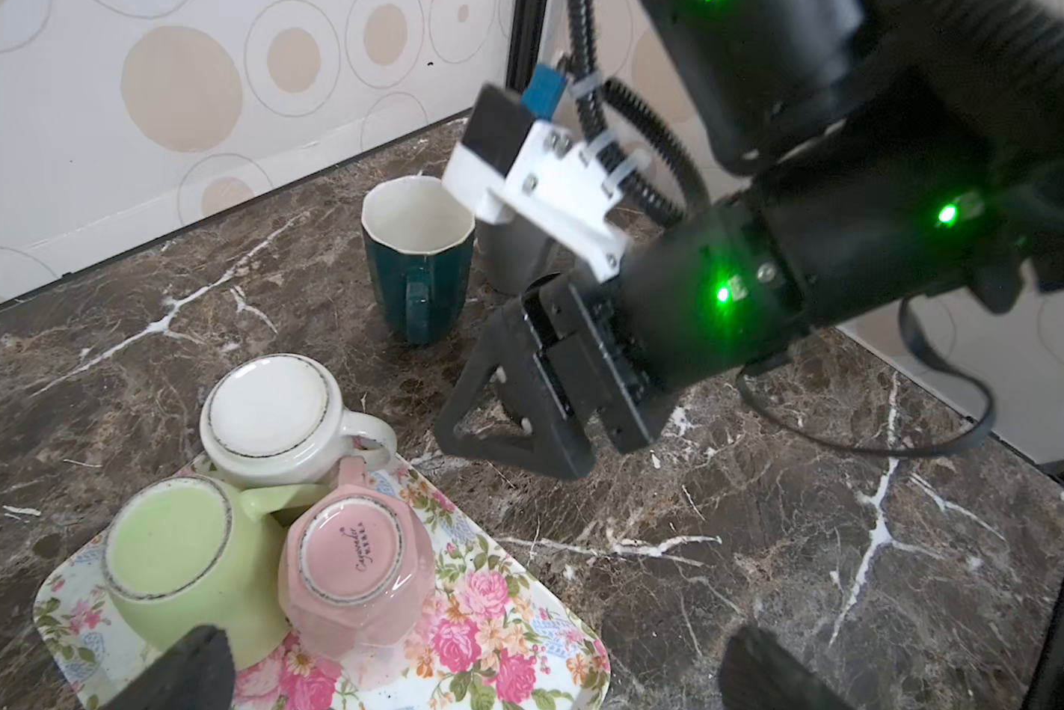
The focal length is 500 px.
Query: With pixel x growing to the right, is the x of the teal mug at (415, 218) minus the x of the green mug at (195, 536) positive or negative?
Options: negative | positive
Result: positive
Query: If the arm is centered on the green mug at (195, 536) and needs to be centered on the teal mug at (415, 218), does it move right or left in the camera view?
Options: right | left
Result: right
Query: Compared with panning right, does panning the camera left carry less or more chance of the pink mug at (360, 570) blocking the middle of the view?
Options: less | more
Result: more
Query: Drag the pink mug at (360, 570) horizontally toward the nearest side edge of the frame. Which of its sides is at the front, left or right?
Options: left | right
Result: left
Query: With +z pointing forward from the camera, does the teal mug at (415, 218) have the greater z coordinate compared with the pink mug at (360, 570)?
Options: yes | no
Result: yes
